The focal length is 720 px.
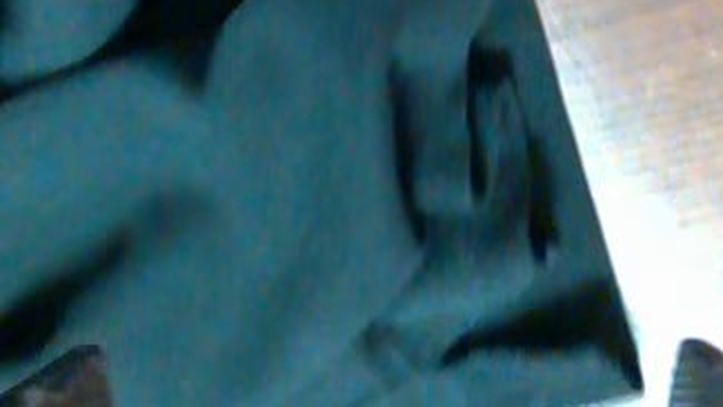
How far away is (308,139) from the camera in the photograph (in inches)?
6.80

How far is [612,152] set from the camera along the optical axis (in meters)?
0.174

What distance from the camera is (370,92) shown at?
0.539 feet

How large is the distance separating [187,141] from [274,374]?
0.069m

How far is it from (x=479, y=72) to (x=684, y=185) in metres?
0.058

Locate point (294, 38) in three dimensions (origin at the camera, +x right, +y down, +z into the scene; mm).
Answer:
(-15, -38, 162)

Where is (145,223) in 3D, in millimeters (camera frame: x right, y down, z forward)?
(-58, 5, 198)

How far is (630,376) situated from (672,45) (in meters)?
0.093

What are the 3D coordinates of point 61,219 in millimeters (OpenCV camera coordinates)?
(-82, 4, 202)

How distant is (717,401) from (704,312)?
120 millimetres

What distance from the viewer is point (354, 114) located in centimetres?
16.7

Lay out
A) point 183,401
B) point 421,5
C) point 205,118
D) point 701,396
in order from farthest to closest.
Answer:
point 183,401, point 205,118, point 421,5, point 701,396

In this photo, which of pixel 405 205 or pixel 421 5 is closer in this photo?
pixel 421 5

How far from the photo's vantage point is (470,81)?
0.168m

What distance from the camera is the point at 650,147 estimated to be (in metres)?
0.171

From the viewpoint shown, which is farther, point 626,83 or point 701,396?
point 626,83

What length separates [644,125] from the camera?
0.555ft

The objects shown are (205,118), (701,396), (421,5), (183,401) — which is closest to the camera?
(701,396)

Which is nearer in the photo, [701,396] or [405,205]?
[701,396]

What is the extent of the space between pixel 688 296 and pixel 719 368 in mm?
114

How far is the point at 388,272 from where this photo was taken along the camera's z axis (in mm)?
184

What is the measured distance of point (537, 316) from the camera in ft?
0.640
